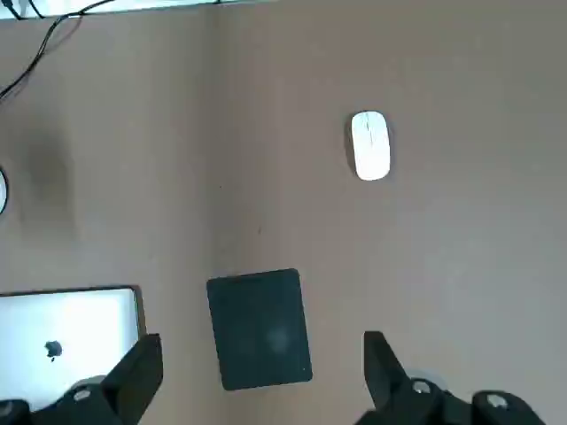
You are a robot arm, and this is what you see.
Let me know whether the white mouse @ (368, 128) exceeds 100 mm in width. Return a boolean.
false
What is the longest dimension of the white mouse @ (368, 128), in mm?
111 mm
